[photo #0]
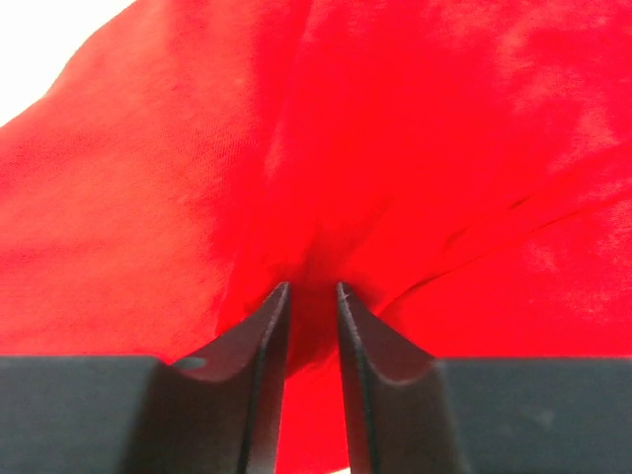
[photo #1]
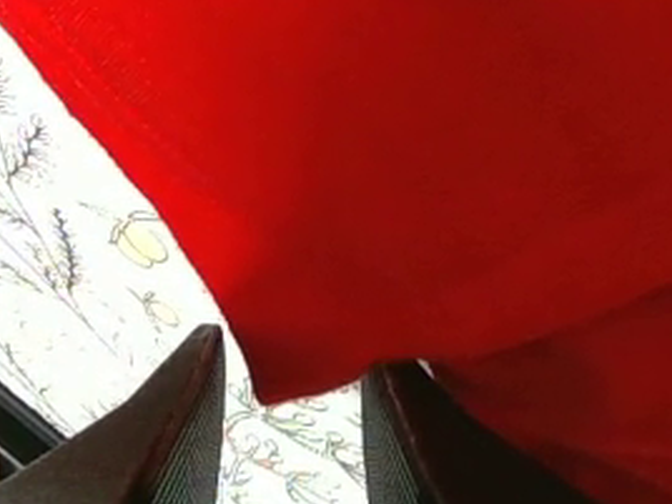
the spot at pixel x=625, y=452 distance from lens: 11 cm
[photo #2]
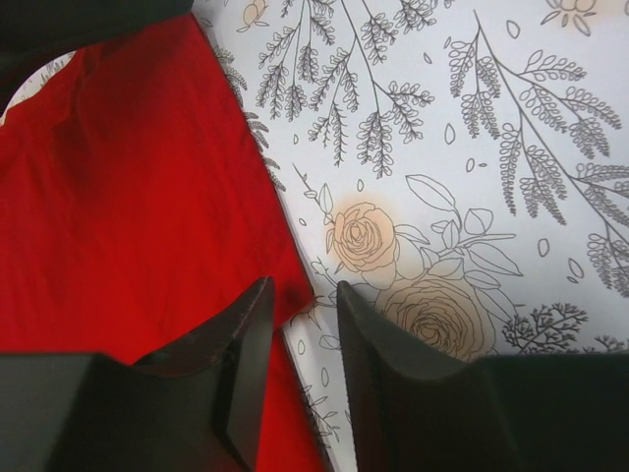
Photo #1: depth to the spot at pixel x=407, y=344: 12 cm
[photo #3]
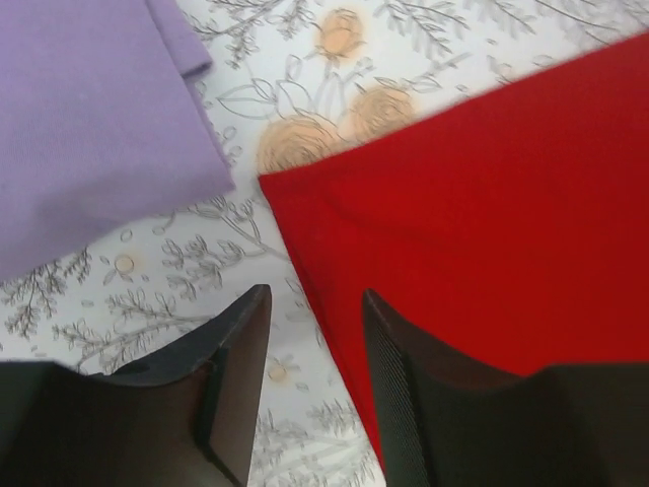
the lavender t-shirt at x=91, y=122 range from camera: 15 cm
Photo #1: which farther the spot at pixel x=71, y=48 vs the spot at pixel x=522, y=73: the spot at pixel x=71, y=48
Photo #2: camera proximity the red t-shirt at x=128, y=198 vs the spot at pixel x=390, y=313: the spot at pixel x=390, y=313
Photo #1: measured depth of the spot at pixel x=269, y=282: 13 cm
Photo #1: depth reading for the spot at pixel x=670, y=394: 11 cm
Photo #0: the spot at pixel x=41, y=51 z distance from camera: 15 cm
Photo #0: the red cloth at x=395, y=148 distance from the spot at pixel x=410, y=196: 2 cm
